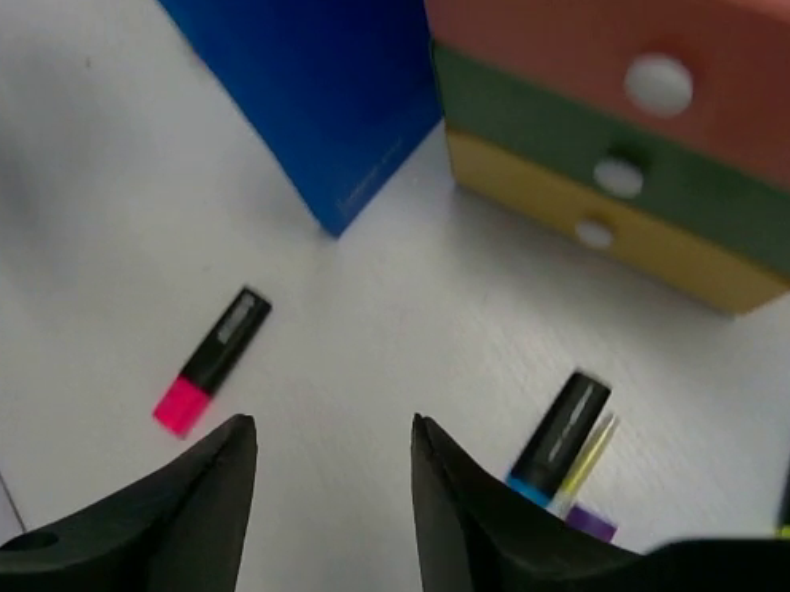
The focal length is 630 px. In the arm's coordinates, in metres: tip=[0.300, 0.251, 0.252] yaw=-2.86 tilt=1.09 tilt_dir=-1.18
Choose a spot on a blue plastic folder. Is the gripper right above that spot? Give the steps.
Blue plastic folder: pixel (317, 53)
Where the gripper would land: (427, 462)
Offset right in the image ≈ -0.031 m
Offset up in the image ≈ 0.173 m
Image right, in the arm's axes = (cos(yaw), sin(yaw)) = (cos(-2.86), sin(-2.86)) = (-0.961, -0.278)
Image up, in the arm's axes = (-sin(yaw), cos(yaw)) = (0.278, -0.961)
Move = offset right * image right + offset up * image up = -0.031 * (-0.961, -0.278) + 0.173 * (0.278, -0.961) = (0.078, -0.158) m
Target = tip + move = (0.300, 0.251) + (0.078, -0.158) = (0.378, 0.093) m
Distance to move = sqrt(0.078^2 + (-0.158)^2) = 0.176 m
Lined up (within 0.02 m)? 0.176 >= 0.02, so no
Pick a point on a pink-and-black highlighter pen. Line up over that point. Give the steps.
Pink-and-black highlighter pen: pixel (211, 363)
Where the gripper would land: (427, 462)
Offset right in the image ≈ -0.135 m
Offset up in the image ≈ 0.062 m
Image right, in the arm's axes = (cos(yaw), sin(yaw)) = (cos(-2.86), sin(-2.86)) = (-0.961, -0.278)
Image up, in the arm's axes = (-sin(yaw), cos(yaw)) = (0.278, -0.961)
Move = offset right * image right + offset up * image up = -0.135 * (-0.961, -0.278) + 0.062 * (0.278, -0.961) = (0.147, -0.022) m
Target = tip + move = (0.300, 0.251) + (0.147, -0.022) = (0.447, 0.229) m
Distance to move = sqrt(0.147^2 + (-0.022)^2) = 0.149 m
Lined up before the move (within 0.02 m)? 0.149 >= 0.02, so no
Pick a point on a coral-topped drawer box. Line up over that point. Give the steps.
Coral-topped drawer box: pixel (738, 64)
Where the gripper would land: (427, 462)
Offset right in the image ≈ 0.112 m
Offset up in the image ≈ 0.107 m
Image right, in the arm's axes = (cos(yaw), sin(yaw)) = (cos(-2.86), sin(-2.86)) = (-0.961, -0.278)
Image up, in the arm's axes = (-sin(yaw), cos(yaw)) = (0.278, -0.961)
Move = offset right * image right + offset up * image up = 0.112 * (-0.961, -0.278) + 0.107 * (0.278, -0.961) = (-0.078, -0.134) m
Target = tip + move = (0.300, 0.251) + (-0.078, -0.134) = (0.222, 0.117) m
Distance to move = sqrt((-0.078)^2 + (-0.134)^2) = 0.155 m
Lined up before the move (within 0.02 m)? 0.155 >= 0.02, so no
